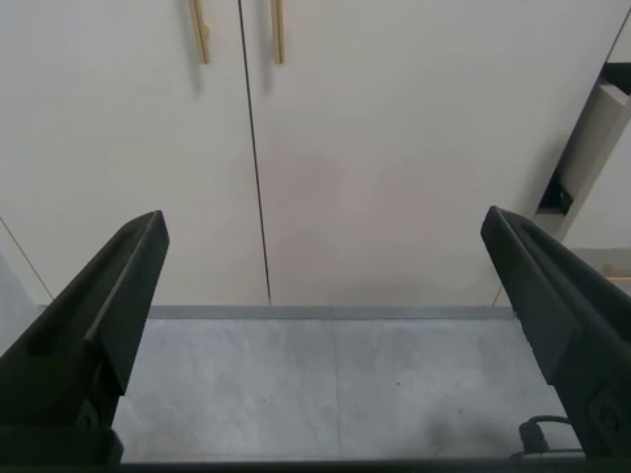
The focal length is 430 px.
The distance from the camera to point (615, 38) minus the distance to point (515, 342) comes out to -37.3 centimeters.
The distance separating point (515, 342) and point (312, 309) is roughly 39.9 centimeters.
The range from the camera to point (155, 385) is 74.6 centimeters.
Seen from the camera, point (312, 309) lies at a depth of 83.2 centimeters.
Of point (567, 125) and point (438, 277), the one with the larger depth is point (438, 277).
